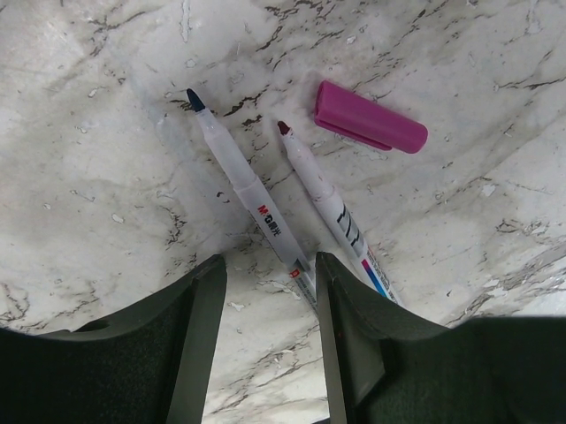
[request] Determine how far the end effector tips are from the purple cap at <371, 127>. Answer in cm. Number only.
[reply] 6.9
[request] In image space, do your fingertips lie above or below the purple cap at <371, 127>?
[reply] below
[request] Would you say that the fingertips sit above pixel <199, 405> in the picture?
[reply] yes
